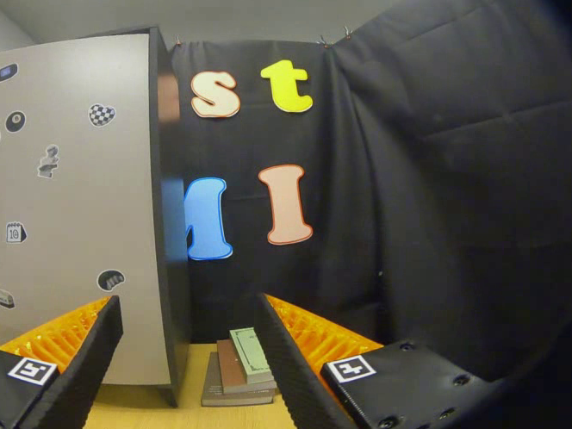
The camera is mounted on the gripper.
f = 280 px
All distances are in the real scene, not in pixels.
- dist the spot at pixel (205, 256) to the spot at pixel (59, 138): 0.613 m.
- closest between the spot at pixel (398, 53) and the spot at pixel (59, 138): The spot at pixel (59, 138).
- the spot at pixel (205, 256) camera range: 0.846 m.
